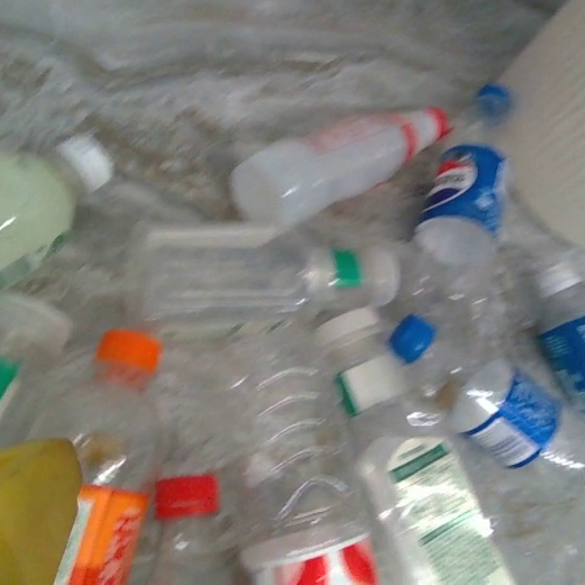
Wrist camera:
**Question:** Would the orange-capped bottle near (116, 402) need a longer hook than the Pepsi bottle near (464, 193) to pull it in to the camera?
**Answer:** no

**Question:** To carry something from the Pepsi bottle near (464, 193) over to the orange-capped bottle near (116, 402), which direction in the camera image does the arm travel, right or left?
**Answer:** left

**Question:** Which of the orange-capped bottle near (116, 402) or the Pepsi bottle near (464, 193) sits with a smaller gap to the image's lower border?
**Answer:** the orange-capped bottle

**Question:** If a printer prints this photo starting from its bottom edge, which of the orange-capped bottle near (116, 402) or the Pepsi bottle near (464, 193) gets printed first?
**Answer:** the orange-capped bottle

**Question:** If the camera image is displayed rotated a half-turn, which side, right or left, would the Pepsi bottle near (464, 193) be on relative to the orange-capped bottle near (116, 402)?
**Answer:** left

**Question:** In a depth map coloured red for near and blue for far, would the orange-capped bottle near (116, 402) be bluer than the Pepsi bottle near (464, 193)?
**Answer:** no

